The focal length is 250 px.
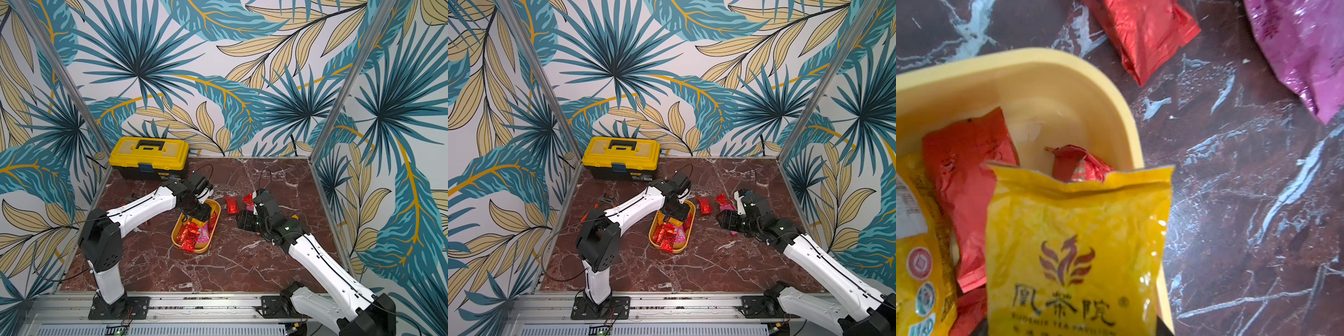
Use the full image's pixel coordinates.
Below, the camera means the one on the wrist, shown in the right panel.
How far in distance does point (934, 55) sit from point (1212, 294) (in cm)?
28.8

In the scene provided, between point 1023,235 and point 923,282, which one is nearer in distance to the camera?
point 1023,235

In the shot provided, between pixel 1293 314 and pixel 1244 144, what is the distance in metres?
0.17

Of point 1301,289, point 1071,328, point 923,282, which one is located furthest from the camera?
point 1301,289

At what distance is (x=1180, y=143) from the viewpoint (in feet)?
0.72

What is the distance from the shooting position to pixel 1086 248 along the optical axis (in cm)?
6.7

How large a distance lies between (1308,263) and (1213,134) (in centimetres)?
16.3

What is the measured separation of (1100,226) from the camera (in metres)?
0.07

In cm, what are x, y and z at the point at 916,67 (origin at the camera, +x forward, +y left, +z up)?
(14.3, 13.3, 6.2)

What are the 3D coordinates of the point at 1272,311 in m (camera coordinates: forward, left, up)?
(0.273, -0.145, -0.133)

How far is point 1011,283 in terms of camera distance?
0.213ft

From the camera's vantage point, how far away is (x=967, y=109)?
0.14m

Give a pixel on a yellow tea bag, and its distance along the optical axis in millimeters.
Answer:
(1075, 262), 66 millimeters

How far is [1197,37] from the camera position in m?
0.21

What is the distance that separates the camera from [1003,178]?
0.231ft

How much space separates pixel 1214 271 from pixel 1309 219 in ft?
0.34

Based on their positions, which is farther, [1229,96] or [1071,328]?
[1229,96]

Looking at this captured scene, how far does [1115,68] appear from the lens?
19.3 centimetres
